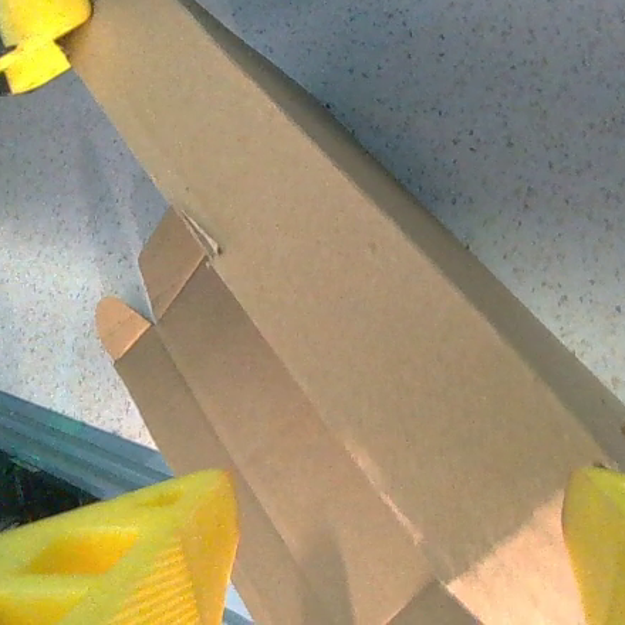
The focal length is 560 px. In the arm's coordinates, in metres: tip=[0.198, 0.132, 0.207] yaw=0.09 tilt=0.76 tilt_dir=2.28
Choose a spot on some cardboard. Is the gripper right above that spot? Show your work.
Cardboard: pixel (419, 391)
Going straight down, the gripper lands at: (483, 459)
Gap right in the image ≈ -0.016 m
Gap up in the image ≈ 0.015 m
Image right, in the arm's axes = (cos(yaw), sin(yaw)) = (cos(0.09), sin(0.09)) = (0.996, 0.090)
Image up, in the arm's axes = (-sin(yaw), cos(yaw)) = (-0.090, 0.996)
Move = gap right · image right + gap up · image up = -0.016 · (0.996, 0.090) + 0.015 · (-0.090, 0.996) = (-0.017, 0.013) m
New position = tip + move = (0.198, 0.132) + (-0.017, 0.013) = (0.181, 0.145) m
Distance to move = √((-0.017)² + 0.013²) = 0.021 m
Lined up (within 0.02 m)? 0.021 ≥ 0.02, so no
